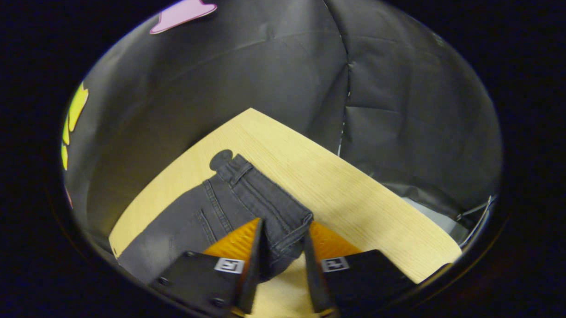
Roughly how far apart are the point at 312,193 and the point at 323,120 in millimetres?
451

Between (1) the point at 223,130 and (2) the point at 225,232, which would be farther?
(1) the point at 223,130

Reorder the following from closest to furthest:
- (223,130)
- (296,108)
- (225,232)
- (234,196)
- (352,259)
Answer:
1. (352,259)
2. (225,232)
3. (234,196)
4. (223,130)
5. (296,108)

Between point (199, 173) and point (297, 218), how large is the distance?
0.199 m

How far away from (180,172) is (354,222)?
1.054 feet

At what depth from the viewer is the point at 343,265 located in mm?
53

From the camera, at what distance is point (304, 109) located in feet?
1.462

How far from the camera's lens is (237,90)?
30.0cm

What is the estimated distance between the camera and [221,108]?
0.307 metres

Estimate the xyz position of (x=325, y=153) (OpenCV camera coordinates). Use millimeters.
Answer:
(56, -9, 188)

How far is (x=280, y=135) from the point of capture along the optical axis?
0.244m

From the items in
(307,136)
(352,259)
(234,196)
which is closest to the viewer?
(352,259)

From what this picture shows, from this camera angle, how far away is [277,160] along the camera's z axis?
0.203m

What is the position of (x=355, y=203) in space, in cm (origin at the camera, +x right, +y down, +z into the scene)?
(7.3, 5.0, 13.1)

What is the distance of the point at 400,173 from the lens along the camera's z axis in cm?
64.4

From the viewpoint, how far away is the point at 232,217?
15.0cm

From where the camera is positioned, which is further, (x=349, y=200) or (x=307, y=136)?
(x=307, y=136)

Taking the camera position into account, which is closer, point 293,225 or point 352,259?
point 352,259

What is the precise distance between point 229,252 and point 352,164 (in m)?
0.868

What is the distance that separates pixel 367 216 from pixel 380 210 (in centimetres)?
1.6

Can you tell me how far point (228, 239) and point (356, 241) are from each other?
11.0 cm

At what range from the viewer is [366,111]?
0.530 meters

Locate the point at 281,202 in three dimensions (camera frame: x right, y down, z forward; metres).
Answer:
(-0.002, 0.053, 0.150)
